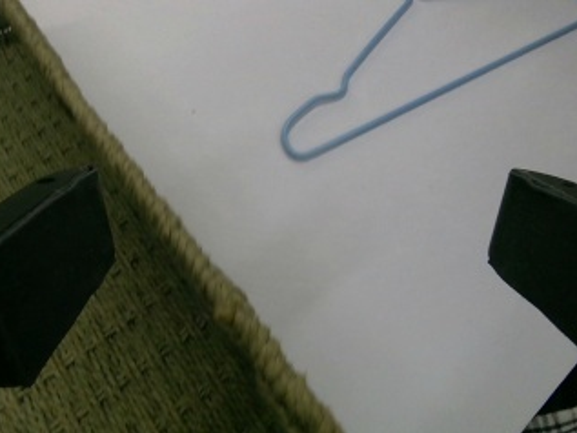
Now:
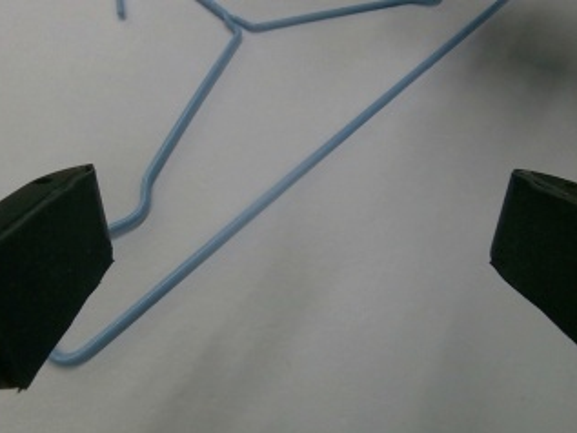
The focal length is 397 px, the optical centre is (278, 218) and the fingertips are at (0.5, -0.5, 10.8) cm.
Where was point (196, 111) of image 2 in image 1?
[379, 41]
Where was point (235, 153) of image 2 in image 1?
[404, 70]
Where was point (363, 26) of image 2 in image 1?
[505, 3]
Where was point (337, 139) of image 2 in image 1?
[477, 73]
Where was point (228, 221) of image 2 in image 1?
[396, 107]
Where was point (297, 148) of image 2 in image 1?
[447, 74]
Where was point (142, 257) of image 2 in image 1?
[342, 115]
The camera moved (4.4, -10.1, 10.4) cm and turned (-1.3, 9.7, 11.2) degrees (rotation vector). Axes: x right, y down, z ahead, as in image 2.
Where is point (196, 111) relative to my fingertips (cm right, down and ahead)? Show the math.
In image 1: (379, 41)
Lens distortion: small
Without the rotation = (379, 41) rotated by (1.3, -9.7, -11.2) degrees = (274, 24)
Parallax in y = 24 - 111 = -87 px
Pixels from centre = 24 - 218 = -194 px
Depth = (focal length · move down - pixels from centre · move ahead) / parallax = (397 · (-10.1) - (-194) · 10.4) / (-87) = (-4009.7 - (-2017.6)) / (-87) = -1992.1 / (-87) = 22.9 cm
Right of the camera = (x - centre x) · depth / focal length = (196 - 278) · 22.9 / 397 = -4.7 cm
Down from the camera = (y - centre y) · depth / focal length = (111 - 218) · 22.9 / 397 = -6.2 cm
Offset = (right, down, depth) - fingertips = (-4.7, -6.2, 22.9) - (0.5, -0.5, 10.8) = (-5.2, -5.7, 12.1) cm
Between the fingers? no
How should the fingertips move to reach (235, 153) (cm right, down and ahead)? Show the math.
In image 1: (404, 70)
Lens distortion: small
Without the rotation = (404, 70) rotated by (1.3, -9.7, -11.2) degrees = (304, 50)
Parallax in y = 50 - 153 = -103 px
Pixels from centre = 50 - 218 = -168 px
Depth = (focal length · move down - pixels from centre · move ahead) / parallax = (397 · (-10.1) - (-168) · 10.4) / (-103) = (-4009.7 - (-1747.2)) / (-103) = -2262.5 / (-103) = 22.0 cm
Right of the camera = (x - centre x) · depth / focal length = (235 - 278) · 22.0 / 397 = -2.4 cm
Down from the camera = (y - centre y) · depth / focal length = (153 - 218) · 22.0 / 397 = -3.6 cm
Offset = (right, down, depth) - fingertips = (-2.4, -3.6, 22.0) - (0.5, -0.5, 10.8) = (-2.9, -3.1, 11.2) cm
Between the fingers? no
